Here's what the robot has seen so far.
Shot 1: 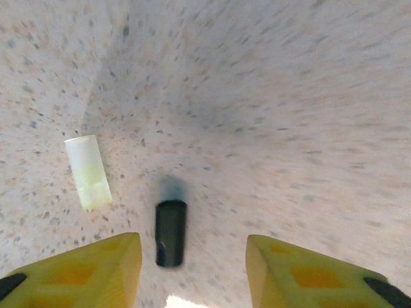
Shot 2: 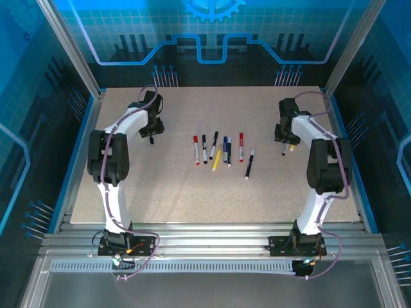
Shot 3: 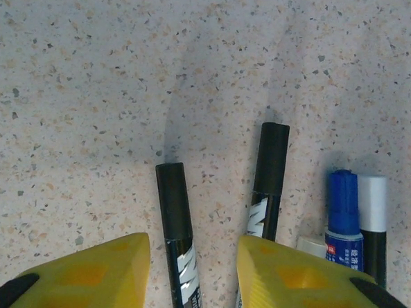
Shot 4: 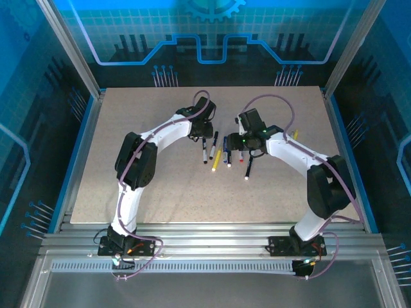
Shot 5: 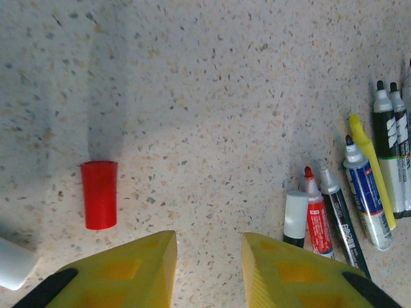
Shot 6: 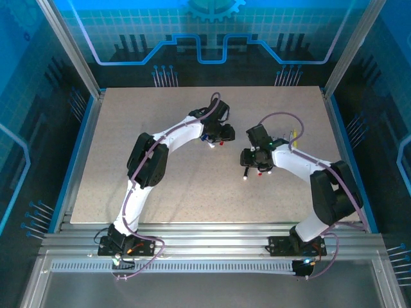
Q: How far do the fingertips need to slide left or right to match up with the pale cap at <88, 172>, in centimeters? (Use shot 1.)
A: 5.4 cm left
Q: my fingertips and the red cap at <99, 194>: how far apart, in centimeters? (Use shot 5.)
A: Approx. 5.7 cm
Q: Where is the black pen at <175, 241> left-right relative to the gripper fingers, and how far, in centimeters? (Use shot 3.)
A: 0.9 cm left
